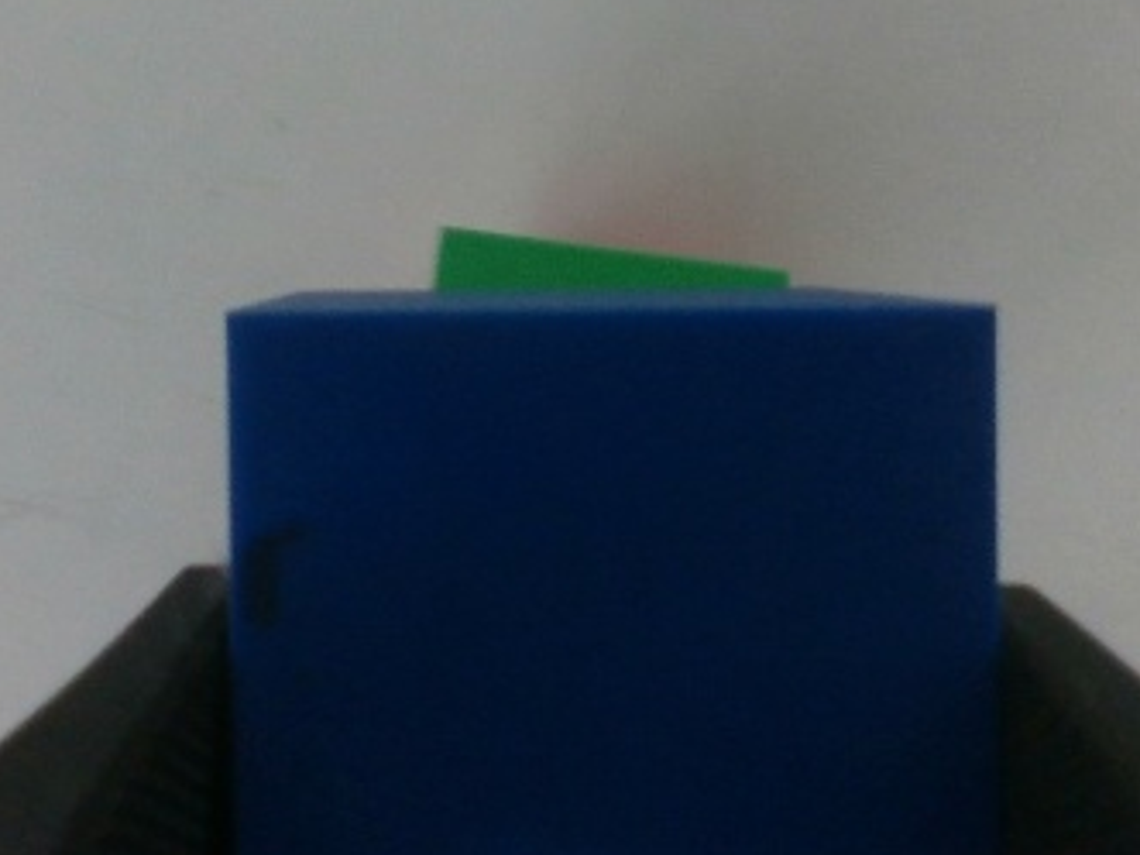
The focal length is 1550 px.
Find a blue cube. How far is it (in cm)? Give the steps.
Position in the image: (619, 623)
Endpoints: (235, 592), (997, 592)
Apparent size = 997 − 235 = 762 px
True size ≈ 5.1 cm
Depth = focal length × true size ÷ apparent size = 1550 × 5.1 ÷ 762 = 10.4 cm
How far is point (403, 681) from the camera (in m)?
0.102
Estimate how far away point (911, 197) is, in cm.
31.0
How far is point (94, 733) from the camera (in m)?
0.091
